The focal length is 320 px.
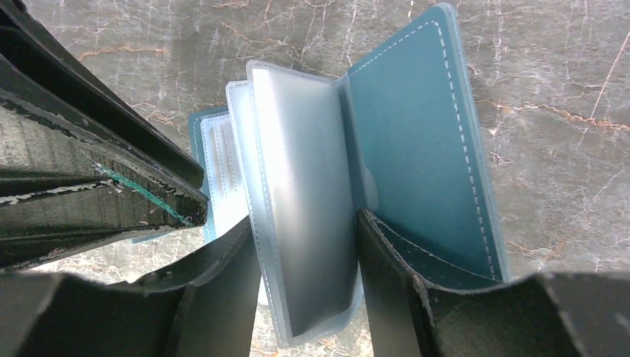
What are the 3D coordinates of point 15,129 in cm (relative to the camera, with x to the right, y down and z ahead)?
(-7.3, -1.2, 7.8)

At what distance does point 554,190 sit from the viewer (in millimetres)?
138

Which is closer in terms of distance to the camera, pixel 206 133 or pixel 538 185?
pixel 538 185

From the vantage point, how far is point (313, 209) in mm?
120

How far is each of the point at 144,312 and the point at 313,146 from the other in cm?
8.5

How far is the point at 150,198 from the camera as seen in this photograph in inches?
4.23

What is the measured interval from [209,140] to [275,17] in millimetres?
71

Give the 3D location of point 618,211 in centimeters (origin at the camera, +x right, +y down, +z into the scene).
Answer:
(12.7, 1.3, 13.2)

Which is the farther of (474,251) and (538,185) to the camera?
(538,185)

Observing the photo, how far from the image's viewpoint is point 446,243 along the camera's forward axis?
10.4cm

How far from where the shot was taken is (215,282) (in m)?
0.07

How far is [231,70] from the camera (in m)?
0.17

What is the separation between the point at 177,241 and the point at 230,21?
0.12 m

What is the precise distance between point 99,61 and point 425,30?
0.19 meters

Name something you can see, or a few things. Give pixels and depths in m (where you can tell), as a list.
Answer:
- clear sleeves (304, 193)
- card holder (417, 148): 0.109 m

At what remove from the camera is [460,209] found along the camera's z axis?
9.8 centimetres

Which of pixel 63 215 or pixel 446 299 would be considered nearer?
pixel 446 299

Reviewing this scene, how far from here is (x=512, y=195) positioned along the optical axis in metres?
0.14
